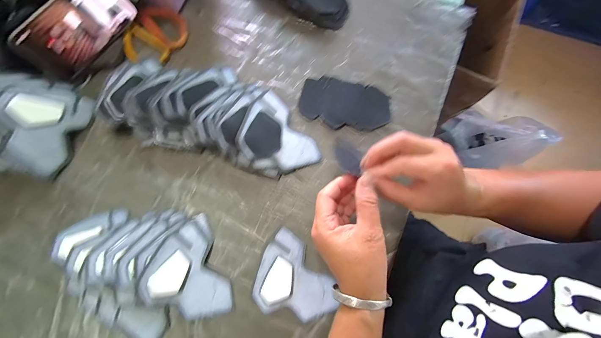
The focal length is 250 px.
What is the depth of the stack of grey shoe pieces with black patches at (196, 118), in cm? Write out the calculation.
Endpoints: (98, 97), (321, 156)
Actual size: about 33.9 cm
Size in pixels = sqrt((321 - 98)^2 + (156 - 97)^2) = 231 px
Depth = focal length * actual size / size in pixels = 250 * 33.9 / 231 = 36.7 cm
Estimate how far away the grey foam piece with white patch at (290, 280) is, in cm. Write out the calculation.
Endpoints: (274, 235), (336, 308)
Actual size: about 12.8 cm
Size in pixels = sqrt((336 - 274)^2 + (308 - 235)^2) = 96 px
Depth = focal length * actual size / size in pixels = 250 * 12.8 / 96 = 33.3 cm
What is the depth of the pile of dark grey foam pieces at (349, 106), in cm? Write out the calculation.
Endpoints: (300, 96), (391, 117)
Actual size: about 14.4 cm
Size in pixels = sqrt((391 - 300)^2 + (117 - 96)^2) = 93 px
Depth = focal length * actual size / size in pixels = 250 * 14.4 / 93 = 38.7 cm
